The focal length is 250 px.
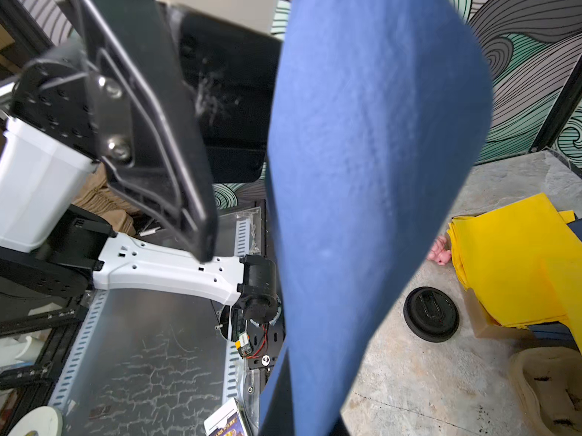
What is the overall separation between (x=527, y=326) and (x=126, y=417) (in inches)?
27.20

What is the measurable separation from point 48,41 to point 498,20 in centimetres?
80.4

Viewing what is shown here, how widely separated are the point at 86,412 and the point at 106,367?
0.072 metres

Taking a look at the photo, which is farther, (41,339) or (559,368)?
(41,339)

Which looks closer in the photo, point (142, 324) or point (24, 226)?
point (24, 226)

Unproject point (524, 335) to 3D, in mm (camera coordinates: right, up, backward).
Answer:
(368, -173, -382)

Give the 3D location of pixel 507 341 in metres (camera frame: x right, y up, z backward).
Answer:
(0.360, -0.192, -0.405)

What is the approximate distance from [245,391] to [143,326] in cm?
28.9

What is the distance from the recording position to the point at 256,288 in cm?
41.4

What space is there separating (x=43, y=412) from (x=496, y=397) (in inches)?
31.54

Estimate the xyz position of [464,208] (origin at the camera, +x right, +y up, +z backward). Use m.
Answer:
(0.406, 0.021, -0.572)

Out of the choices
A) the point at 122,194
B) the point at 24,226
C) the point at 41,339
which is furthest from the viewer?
the point at 41,339

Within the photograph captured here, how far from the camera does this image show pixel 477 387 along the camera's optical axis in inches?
15.06

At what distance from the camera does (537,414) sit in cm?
30.4

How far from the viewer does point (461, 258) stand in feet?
1.482

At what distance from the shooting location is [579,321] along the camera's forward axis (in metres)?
0.331

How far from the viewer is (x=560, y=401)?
33.2 cm

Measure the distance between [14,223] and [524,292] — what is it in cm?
68.3

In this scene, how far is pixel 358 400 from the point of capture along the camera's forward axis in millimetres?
411

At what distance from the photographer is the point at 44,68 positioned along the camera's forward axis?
162 mm

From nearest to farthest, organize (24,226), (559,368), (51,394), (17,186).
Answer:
(17,186) → (24,226) → (559,368) → (51,394)

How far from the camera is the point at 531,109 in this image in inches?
23.20
